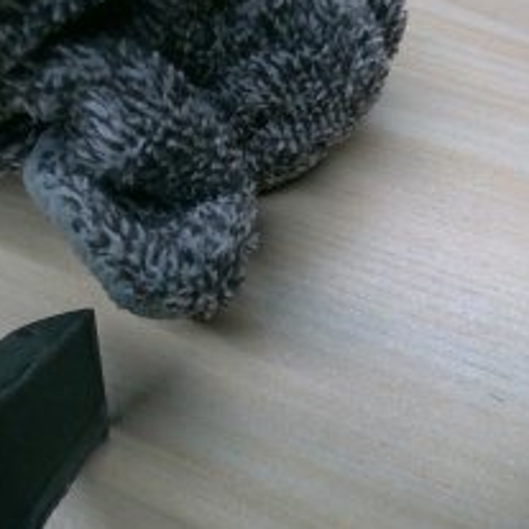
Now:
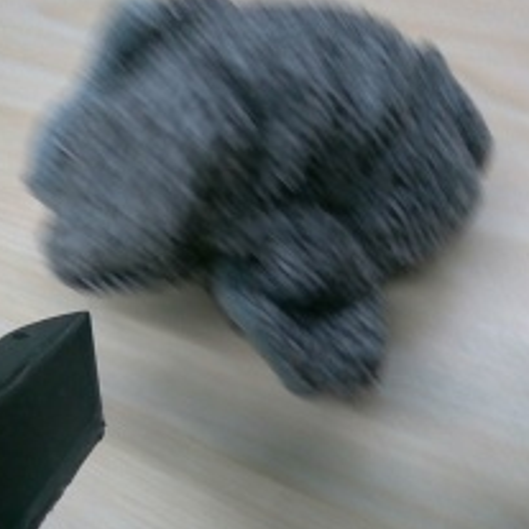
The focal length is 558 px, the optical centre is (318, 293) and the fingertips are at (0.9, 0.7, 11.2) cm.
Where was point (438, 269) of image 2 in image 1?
[336, 174]
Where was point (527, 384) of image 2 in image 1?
[437, 310]
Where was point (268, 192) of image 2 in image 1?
[69, 14]
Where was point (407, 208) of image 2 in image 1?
[285, 70]
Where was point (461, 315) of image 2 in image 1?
[361, 228]
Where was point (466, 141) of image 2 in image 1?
out of view
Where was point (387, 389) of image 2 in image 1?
[263, 313]
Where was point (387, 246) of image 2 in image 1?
[260, 123]
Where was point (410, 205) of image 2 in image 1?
[288, 67]
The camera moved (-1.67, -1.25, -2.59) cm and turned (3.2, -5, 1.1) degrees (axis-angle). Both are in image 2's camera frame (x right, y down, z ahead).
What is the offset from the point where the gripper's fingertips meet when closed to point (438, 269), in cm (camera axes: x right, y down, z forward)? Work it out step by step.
Match in image 1: (336, 174)
Lens distortion: small
With the camera's turn undone = (336, 174) rotated by (-3.2, 5, -1.1) degrees = (383, 205)
Parallax in y = 205 − 269 = -64 px
Pixels from centre = 205 − 293 = -88 px
Depth = (focal length × move down − pixels from centre × move ahead) ÷ parallax = (558 × (-1.25) − (-88) × (-2.59)) ÷ (-64) = (-697.5 − 227.92) ÷ (-64) = -925.42 ÷ (-64) = 14.5 cm
Right of the camera = (x − centre x) × depth ÷ focal length = (438 − 318) × 14.5 ÷ 558 = 3.1 cm
Down from the camera = (y − centre y) × depth ÷ focal length = (269 − 293) × 14.5 ÷ 558 = -0.6 cm
Offset = (right, down, depth) − fingertips = (3.1, -0.6, 14.5) − (0.9, 0.7, 11.2) = (2.2, -1.3, 3.3) cm
Would closing now pinch that exact spot? no
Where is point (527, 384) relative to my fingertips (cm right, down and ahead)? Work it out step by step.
Match in image 1: (437, 310)
Lens distortion: small
With the camera's turn undone = (437, 310) rotated by (-3.2, 5, -1.1) degrees = (490, 339)
Parallax in y = 339 − 384 = -45 px
Pixels from centre = 339 − 293 = 46 px
Depth = (focal length × move down − pixels from centre × move ahead) ÷ parallax = (558 × (-1.25) − 46 × (-2.59)) ÷ (-45) = (-697.5 − (-119.14)) ÷ (-45) = -578.36 ÷ (-45) = 12.9 cm
Right of the camera = (x − centre x) × depth ÷ focal length = (527 − 318) × 12.9 ÷ 558 = 4.8 cm
Down from the camera = (y − centre y) × depth ÷ focal length = (384 − 293) × 12.9 ÷ 558 = 2.1 cm
Offset = (right, down, depth) − fingertips = (4.8, 2.1, 12.9) − (0.9, 0.7, 11.2) = (3.9, 1.4, 1.7) cm
Would closing now pinch that exact spot? no
